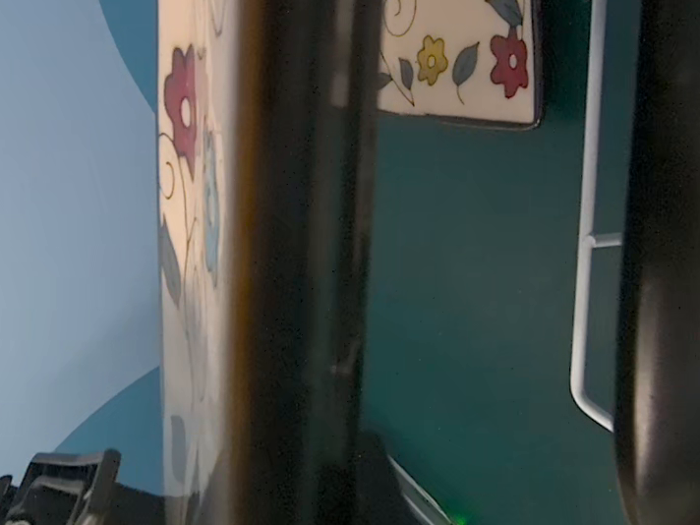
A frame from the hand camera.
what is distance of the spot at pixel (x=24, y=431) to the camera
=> 74.1 cm.
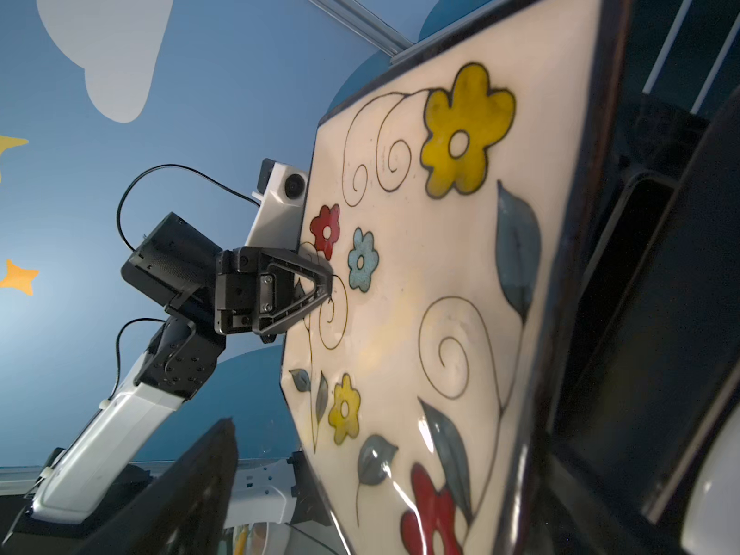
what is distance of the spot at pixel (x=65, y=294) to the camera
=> 58.6 cm.
